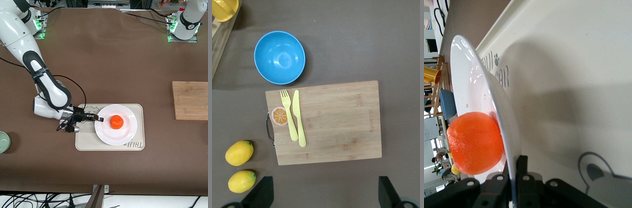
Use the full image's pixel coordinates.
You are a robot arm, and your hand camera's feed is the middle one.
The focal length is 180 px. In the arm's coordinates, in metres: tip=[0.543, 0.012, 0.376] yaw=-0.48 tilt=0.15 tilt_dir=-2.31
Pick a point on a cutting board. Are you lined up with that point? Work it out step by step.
Cutting board: pixel (327, 120)
Going straight down, the gripper lands at: (338, 104)
Error right in the image ≈ -0.035 m
Error up in the image ≈ -0.050 m
Image right, in the arm's axes = (cos(yaw), sin(yaw)) = (cos(-0.48), sin(-0.48)) = (0.887, -0.462)
Image up, in the arm's axes = (-sin(yaw), cos(yaw)) = (0.462, 0.887)
Move = error right × image right + error up × image up = -0.035 × (0.887, -0.462) + (-0.050) × (0.462, 0.887) = (-0.054, -0.028) m
Goal = tip + move = (0.543, 0.012) + (-0.054, -0.028) = (0.489, -0.016) m
Length of the move = √((-0.054)² + (-0.028)²) = 0.061 m
Lined up (within 0.02 m)? 0.061 ≥ 0.02, so no
